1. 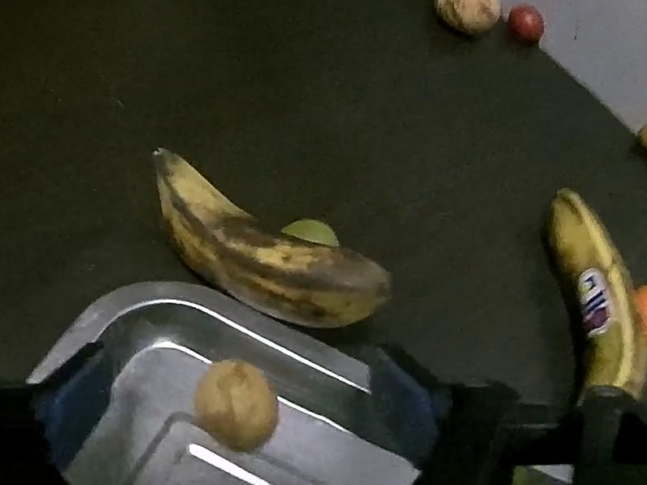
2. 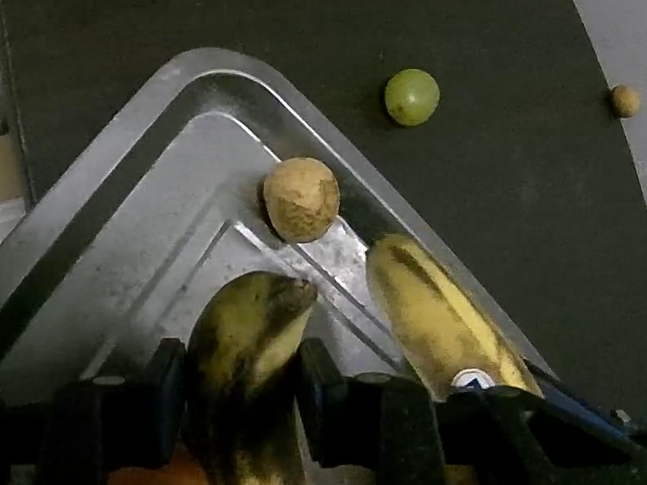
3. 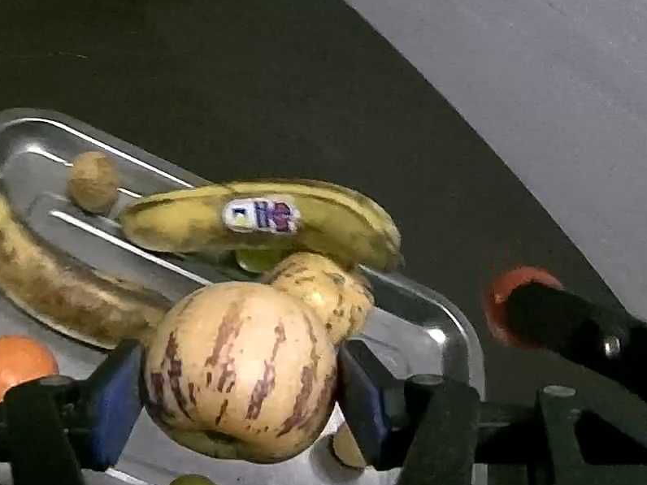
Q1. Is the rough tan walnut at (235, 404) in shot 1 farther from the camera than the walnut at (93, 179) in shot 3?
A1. no

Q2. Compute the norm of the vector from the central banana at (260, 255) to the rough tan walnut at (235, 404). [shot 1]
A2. approx. 5.2 centimetres

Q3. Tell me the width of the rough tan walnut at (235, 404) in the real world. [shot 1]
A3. approx. 2.9 centimetres

